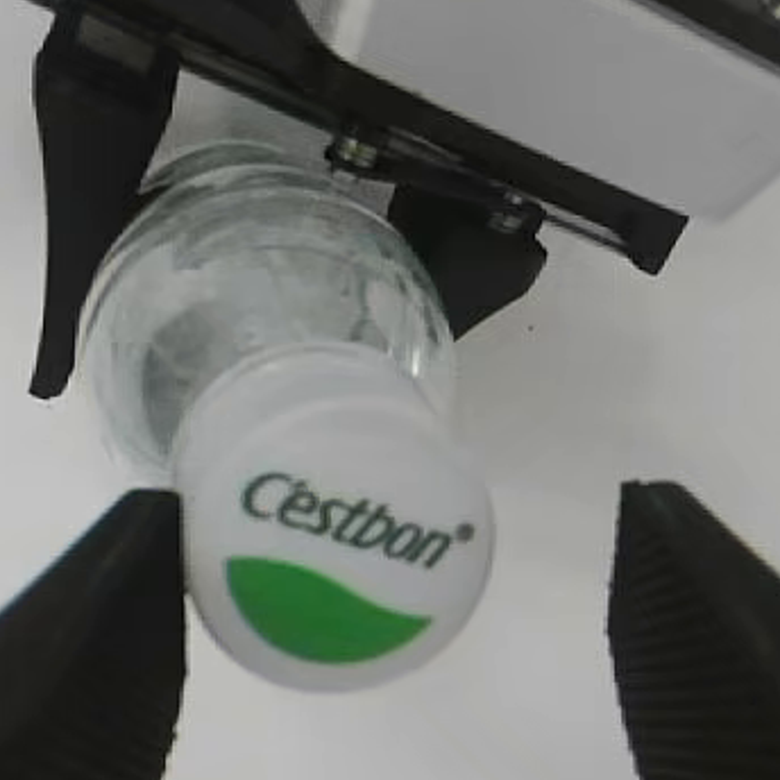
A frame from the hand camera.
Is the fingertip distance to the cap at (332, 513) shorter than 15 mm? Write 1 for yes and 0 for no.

0

